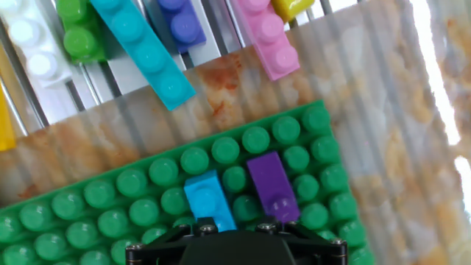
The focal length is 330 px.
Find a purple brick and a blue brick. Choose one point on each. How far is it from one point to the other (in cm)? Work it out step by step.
Purple brick: pixel (266, 165), depth: about 32.1 cm
Blue brick: pixel (177, 84), depth: about 29.8 cm
Difference in the image plane: about 11.1 cm
Depth difference = 32.1 - 29.8 = 2.3 cm
Distance = sqrt(difference in the image plane^2 + depth difference^2) = sqrt(11.1^2 + 2.3^2) = 11.3 cm
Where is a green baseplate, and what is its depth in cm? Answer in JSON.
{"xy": [72, 227], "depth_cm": 32.2}
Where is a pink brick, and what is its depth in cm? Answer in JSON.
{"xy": [262, 21], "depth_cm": 31.6}
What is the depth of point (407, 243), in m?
0.398
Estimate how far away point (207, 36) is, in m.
0.352
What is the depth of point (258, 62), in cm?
35.9
